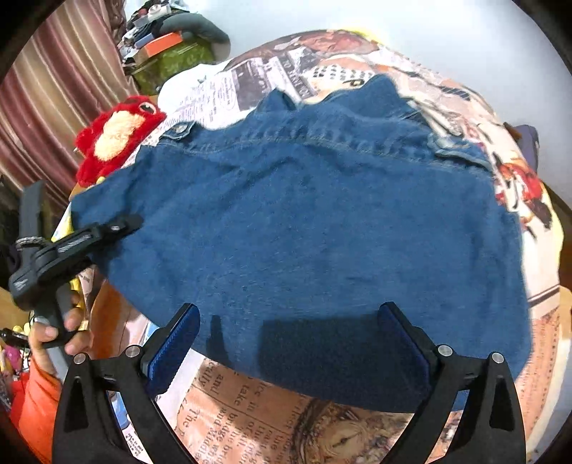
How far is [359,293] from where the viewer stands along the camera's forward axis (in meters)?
0.123

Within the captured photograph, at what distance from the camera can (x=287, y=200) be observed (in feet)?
0.539

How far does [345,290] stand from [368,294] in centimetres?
1.4

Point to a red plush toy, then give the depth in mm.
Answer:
(114, 139), 365 mm

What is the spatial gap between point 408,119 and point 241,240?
0.188 meters

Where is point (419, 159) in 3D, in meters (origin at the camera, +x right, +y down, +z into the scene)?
(0.106, -0.067, 0.147)

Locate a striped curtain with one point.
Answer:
(53, 89)

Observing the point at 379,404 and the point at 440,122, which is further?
the point at 440,122

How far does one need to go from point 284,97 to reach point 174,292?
24.2cm

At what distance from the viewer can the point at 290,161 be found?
17.5cm

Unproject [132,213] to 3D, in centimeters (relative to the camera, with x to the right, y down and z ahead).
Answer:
(-17.8, -3.1, 20.3)

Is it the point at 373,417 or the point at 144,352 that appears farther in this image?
the point at 373,417

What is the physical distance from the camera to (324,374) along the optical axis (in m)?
0.108

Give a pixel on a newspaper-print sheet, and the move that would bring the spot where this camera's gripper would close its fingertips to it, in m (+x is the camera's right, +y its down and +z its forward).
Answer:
(250, 410), offset (-0.032, 0.098, 0.006)

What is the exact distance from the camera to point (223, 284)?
0.150 m

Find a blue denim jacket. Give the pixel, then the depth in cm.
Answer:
[304,213], 15.7 cm

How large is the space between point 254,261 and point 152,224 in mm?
126

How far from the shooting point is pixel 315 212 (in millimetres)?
155

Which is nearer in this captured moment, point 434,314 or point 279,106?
point 434,314

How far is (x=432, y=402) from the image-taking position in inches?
1.54

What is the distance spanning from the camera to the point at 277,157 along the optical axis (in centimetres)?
17.8
